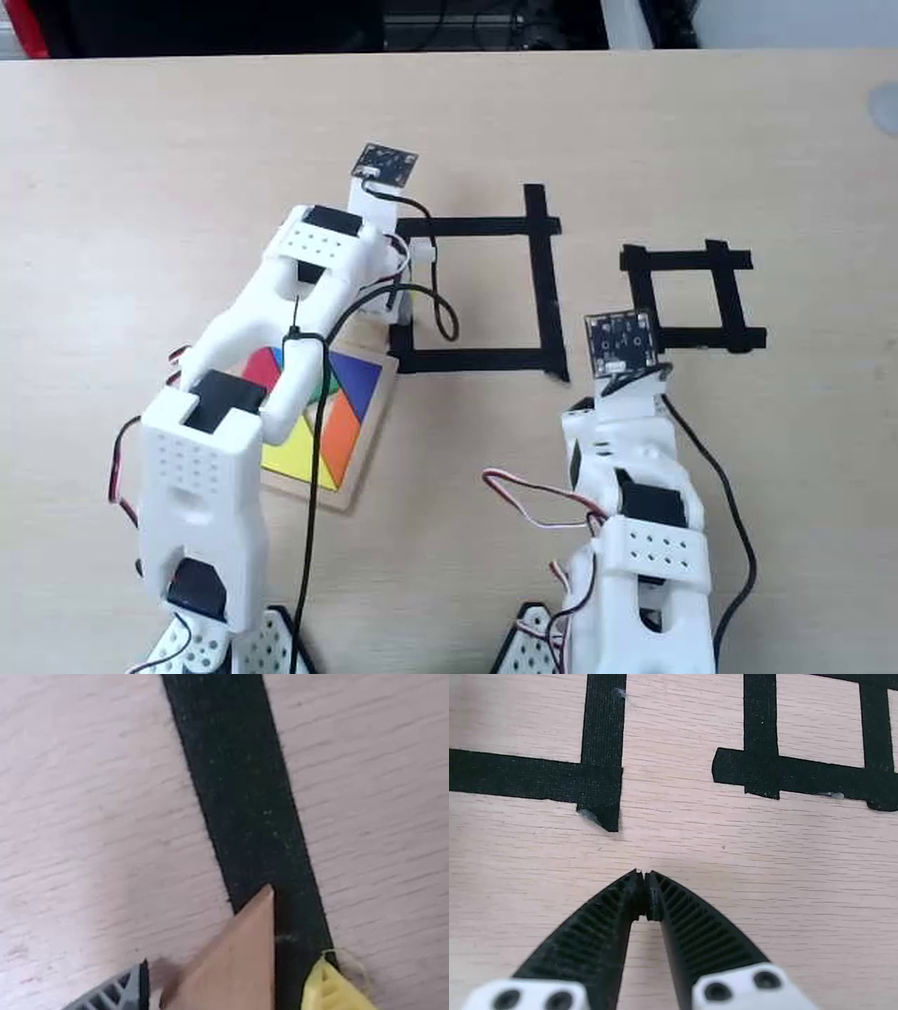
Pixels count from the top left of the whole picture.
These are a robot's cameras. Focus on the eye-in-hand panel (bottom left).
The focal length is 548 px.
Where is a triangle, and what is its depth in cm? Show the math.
Position in the image: (227, 1002)
Opposite edges: (160, 993), (274, 990)
Size in the image = √((274 − 160)² + (993 − 990)²) = 114 px
Physical size ≈ 2.5 cm
Distance = focal length × physical size ÷ size in the image = 548 × 2.5 ÷ 114 = 12.0 cm
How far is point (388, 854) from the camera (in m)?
0.11
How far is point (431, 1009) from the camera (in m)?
0.12
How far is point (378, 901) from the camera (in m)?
0.12
